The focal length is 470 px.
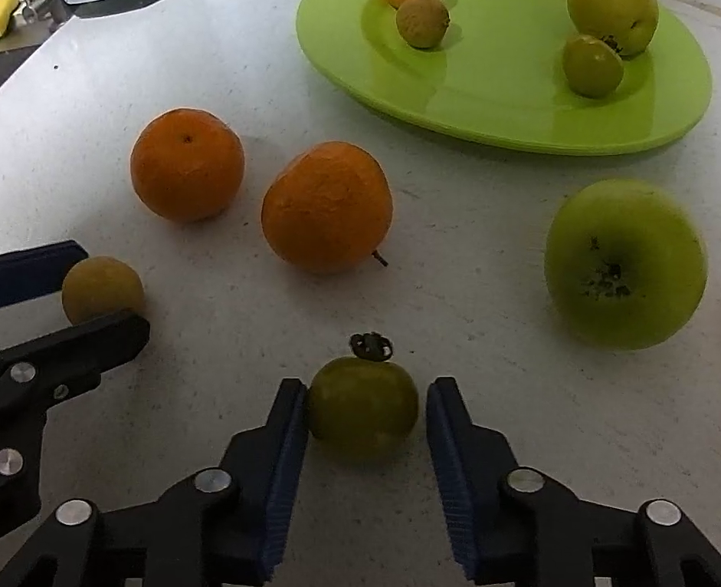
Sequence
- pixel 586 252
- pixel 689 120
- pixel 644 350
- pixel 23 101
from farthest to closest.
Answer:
pixel 23 101
pixel 689 120
pixel 644 350
pixel 586 252

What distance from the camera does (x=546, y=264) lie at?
128 millimetres

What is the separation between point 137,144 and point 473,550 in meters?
0.161

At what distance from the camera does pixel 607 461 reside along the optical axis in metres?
0.119

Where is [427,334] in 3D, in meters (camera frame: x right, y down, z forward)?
(0.020, 0.013, 0.144)

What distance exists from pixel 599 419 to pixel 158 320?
14.7 cm

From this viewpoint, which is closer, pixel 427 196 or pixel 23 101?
pixel 427 196

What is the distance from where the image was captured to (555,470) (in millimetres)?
120

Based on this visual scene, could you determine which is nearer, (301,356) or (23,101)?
(301,356)

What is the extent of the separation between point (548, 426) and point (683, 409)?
0.048m

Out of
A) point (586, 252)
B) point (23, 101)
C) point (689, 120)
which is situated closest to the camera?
point (586, 252)

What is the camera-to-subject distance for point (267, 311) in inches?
5.99

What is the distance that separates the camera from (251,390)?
0.140 meters

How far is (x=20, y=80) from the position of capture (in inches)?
10.20

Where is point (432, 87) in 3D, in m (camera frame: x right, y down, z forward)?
(0.031, -0.087, 0.186)

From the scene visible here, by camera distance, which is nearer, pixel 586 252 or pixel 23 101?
pixel 586 252

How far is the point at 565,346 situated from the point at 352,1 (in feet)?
0.677

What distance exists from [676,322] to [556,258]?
0.039 m

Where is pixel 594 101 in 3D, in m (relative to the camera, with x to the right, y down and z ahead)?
(0.104, -0.084, 0.179)

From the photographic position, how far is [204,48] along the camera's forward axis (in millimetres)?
238

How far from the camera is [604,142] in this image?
153 mm

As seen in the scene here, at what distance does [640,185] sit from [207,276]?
0.142 m

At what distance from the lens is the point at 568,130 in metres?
0.162
